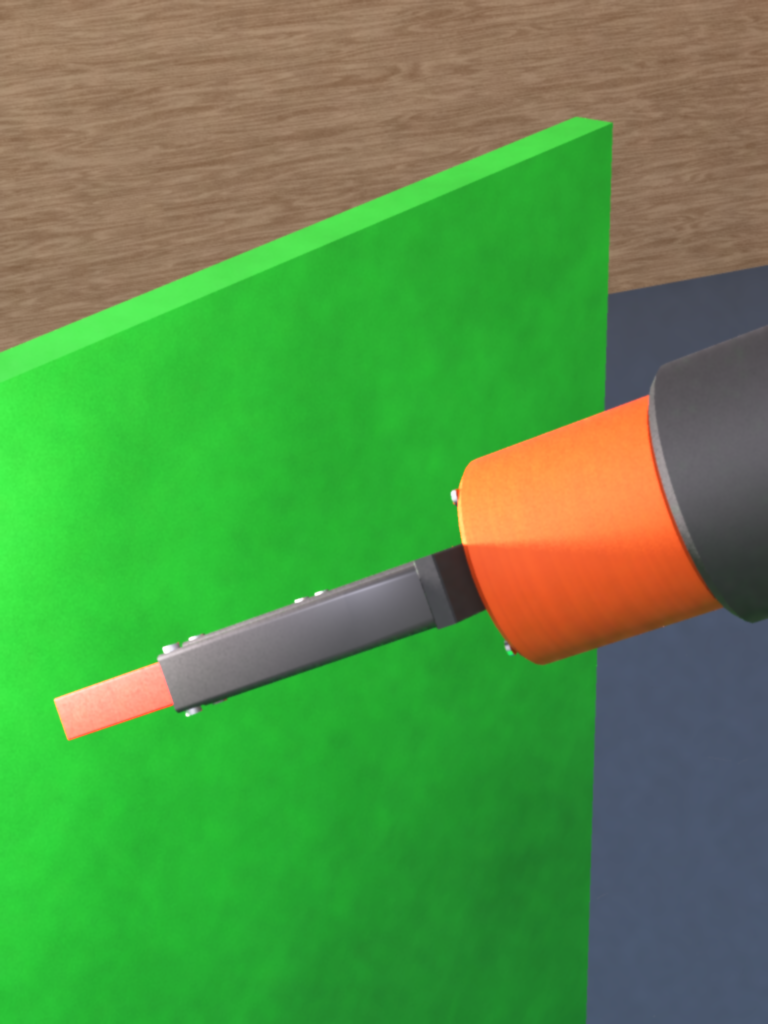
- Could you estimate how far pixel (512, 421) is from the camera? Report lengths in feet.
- 3.0 feet
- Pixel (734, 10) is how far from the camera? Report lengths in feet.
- 12.8 feet
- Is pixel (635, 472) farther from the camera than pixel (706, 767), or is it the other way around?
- pixel (706, 767)
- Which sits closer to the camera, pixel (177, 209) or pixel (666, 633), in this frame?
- pixel (666, 633)
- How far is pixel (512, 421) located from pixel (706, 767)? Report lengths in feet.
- 5.4 feet
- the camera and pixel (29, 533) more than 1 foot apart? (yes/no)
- yes
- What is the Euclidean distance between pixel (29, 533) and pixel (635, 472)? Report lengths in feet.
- 0.8 feet
